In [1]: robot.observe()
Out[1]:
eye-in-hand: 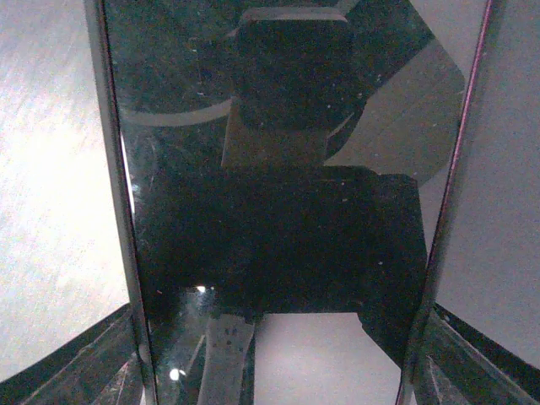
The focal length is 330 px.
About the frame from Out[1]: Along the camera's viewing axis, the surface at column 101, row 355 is eight centimetres out.
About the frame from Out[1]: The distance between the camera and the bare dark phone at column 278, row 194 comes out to seven centimetres.
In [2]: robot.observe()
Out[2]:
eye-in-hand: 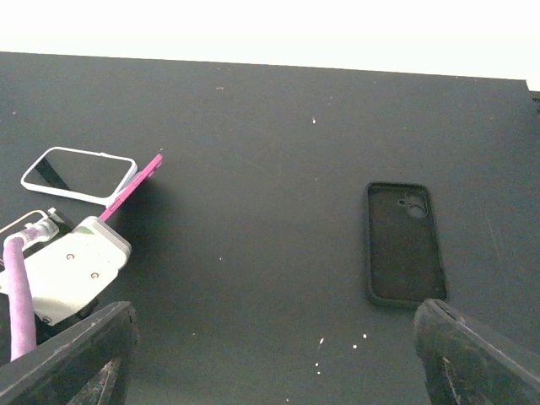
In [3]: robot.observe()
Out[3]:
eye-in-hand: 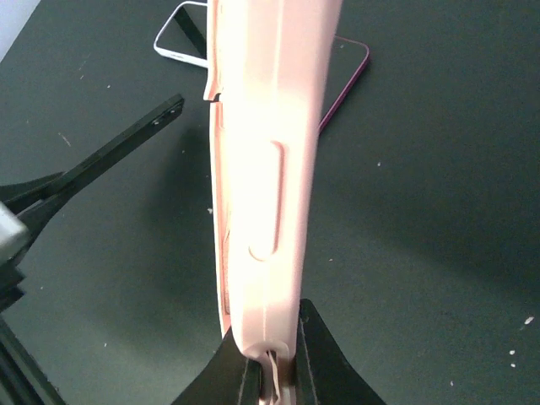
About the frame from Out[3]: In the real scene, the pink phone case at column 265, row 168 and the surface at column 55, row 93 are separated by fifty-six centimetres, point to point.
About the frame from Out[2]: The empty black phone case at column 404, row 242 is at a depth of thirty-six centimetres.
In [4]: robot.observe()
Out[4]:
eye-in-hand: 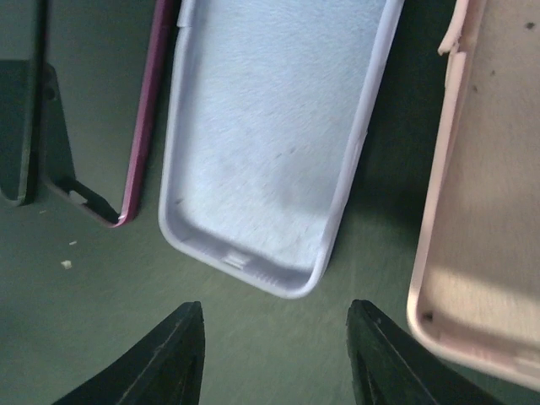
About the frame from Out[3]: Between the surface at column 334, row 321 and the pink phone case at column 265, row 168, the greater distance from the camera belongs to the surface at column 334, row 321.
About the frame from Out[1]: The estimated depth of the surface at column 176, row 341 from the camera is nine centimetres.
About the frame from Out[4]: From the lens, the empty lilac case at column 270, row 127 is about thirteen centimetres away.
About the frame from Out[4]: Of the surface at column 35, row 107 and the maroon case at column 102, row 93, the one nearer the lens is the maroon case at column 102, row 93.
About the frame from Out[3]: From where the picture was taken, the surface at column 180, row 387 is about twenty-seven centimetres away.
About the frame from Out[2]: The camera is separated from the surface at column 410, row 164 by forty-three centimetres.
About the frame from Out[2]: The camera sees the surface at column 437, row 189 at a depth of forty centimetres.
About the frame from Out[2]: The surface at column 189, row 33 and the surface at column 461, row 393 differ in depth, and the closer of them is the surface at column 461, row 393.
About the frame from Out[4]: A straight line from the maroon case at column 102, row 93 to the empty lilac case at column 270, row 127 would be nine centimetres long.
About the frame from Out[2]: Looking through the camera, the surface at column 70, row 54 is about sixty-eight centimetres away.
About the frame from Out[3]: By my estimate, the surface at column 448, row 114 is twenty-five centimetres from the camera.
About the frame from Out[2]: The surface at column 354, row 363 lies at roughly thirty centimetres from the camera.
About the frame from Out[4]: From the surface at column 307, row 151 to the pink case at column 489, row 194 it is six centimetres.
